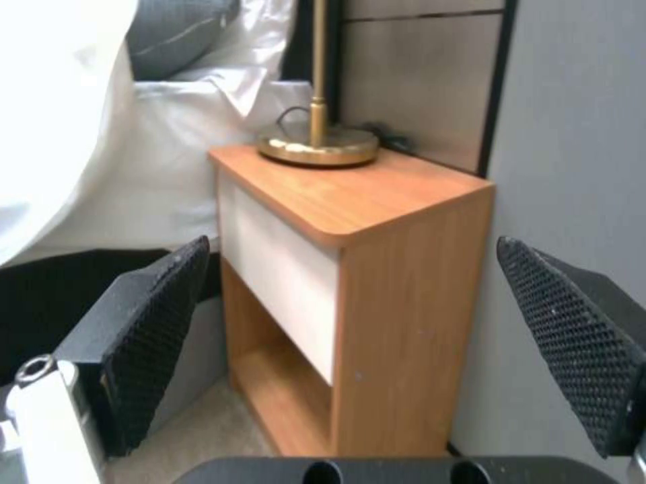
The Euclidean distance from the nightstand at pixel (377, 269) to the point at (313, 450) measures 0.376 m.
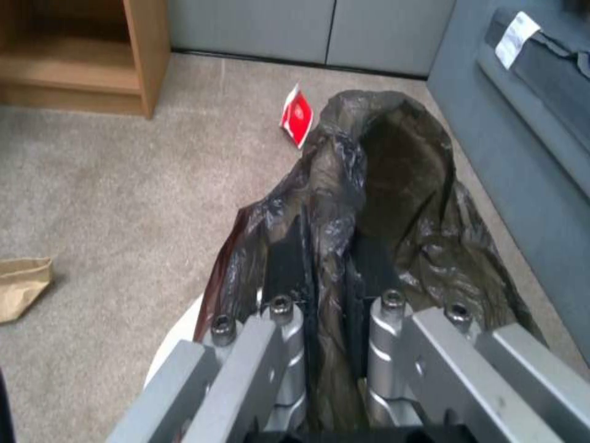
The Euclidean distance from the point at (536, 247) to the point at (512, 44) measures 0.394 m.
